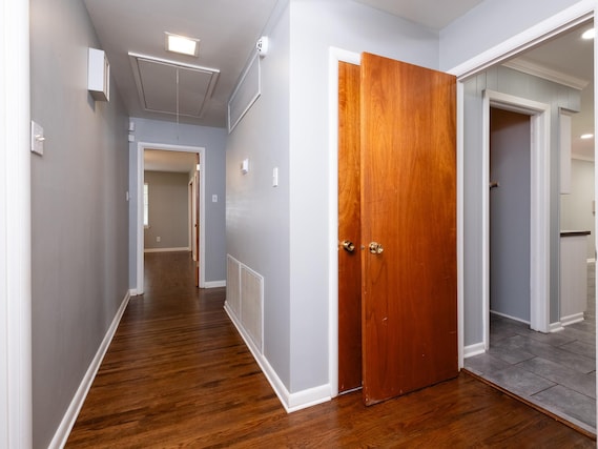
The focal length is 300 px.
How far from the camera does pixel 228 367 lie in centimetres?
215

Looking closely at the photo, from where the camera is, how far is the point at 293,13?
5.36 ft

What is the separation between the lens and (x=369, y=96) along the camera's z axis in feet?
5.39

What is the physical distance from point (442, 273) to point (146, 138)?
4.07 meters

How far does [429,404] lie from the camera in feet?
5.56

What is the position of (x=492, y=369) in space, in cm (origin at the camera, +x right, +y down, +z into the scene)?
(135, 101, 203)

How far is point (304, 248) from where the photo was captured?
66.8 inches

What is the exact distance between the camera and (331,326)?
5.81ft

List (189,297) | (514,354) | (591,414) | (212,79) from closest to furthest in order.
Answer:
(591,414), (514,354), (212,79), (189,297)

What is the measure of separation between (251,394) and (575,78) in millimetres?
3975

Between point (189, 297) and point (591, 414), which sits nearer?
point (591, 414)

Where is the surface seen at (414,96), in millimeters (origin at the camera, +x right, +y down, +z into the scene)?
(706, -780, 1785)

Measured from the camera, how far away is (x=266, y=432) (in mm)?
1492

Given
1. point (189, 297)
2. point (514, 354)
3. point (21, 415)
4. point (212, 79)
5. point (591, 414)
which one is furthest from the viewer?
point (189, 297)

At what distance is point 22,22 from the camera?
105cm

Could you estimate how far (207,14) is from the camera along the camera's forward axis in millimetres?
1951

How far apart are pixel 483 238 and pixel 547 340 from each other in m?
1.18

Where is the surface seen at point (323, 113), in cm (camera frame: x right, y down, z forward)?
(14, -65, 172)

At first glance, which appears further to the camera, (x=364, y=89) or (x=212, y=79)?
(x=212, y=79)

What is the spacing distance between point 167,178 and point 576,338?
9.45 m

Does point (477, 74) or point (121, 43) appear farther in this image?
point (121, 43)

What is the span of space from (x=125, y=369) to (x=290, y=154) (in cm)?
191

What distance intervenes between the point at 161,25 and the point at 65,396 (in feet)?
7.65
